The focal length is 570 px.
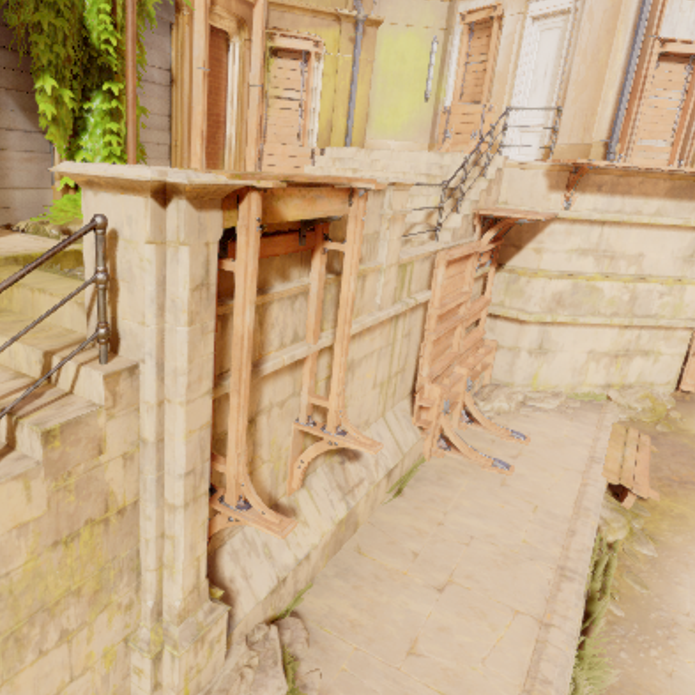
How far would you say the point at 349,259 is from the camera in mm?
5578

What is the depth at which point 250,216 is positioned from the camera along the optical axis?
393 cm

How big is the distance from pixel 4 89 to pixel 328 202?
19.3ft

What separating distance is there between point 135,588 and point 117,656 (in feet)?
1.85

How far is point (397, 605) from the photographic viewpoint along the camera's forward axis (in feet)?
21.6

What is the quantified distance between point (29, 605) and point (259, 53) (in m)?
12.4

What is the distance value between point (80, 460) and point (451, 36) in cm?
1771

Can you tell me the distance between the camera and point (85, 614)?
3.82 m

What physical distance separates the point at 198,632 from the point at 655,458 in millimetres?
10103

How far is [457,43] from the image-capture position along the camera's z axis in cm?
1731

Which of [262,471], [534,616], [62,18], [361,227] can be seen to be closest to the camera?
[361,227]

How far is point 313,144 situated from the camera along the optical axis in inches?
563

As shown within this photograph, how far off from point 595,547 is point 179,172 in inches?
330

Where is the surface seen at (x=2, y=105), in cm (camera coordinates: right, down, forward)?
(-499, -349, 758)

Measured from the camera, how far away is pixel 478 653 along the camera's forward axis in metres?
6.10

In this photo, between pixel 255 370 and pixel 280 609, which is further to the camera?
pixel 280 609

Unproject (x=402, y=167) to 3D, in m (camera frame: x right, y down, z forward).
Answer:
(1.11, -3.96, 12.66)

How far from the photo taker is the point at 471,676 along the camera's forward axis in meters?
5.81

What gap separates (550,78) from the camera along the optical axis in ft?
49.6

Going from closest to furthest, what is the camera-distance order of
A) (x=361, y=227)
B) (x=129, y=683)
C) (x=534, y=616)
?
(x=129, y=683) < (x=361, y=227) < (x=534, y=616)

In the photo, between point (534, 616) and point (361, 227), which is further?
point (534, 616)

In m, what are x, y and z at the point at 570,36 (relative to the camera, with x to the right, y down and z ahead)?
(5.25, -7.52, 14.46)

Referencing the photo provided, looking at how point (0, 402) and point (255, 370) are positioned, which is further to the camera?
point (255, 370)
